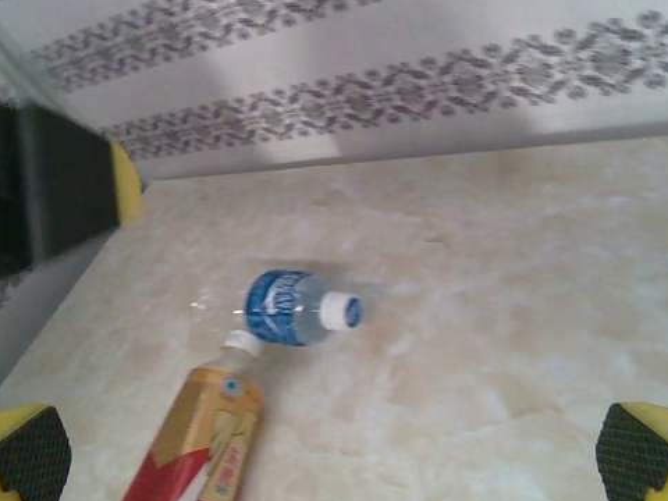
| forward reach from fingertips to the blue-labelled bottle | 29.9 cm |
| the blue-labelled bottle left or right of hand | Left |
